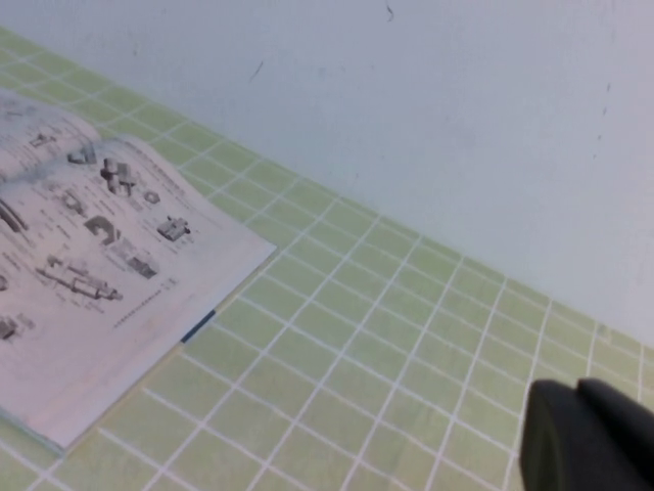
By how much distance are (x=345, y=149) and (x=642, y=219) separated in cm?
25.7

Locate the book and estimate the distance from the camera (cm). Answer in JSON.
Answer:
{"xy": [92, 257], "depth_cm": 43.0}

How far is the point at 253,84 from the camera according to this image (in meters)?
0.576

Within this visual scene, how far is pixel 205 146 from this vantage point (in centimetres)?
58.1

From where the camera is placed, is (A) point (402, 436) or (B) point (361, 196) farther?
(B) point (361, 196)

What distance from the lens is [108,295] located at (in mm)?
414

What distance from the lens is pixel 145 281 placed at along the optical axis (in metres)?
0.434

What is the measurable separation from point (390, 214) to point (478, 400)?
202 mm

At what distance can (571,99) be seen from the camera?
0.479 m

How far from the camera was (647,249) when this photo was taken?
0.514m

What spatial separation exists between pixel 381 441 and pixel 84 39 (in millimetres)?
485

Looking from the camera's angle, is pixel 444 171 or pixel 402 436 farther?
pixel 444 171

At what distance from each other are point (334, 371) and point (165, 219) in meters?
0.180

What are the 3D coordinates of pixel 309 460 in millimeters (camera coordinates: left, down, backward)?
(6, 125, -373)

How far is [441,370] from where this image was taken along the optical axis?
470 mm

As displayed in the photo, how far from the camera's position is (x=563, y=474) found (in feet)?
0.274

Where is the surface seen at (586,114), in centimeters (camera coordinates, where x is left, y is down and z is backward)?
(-20.7, -10.9, -48.0)
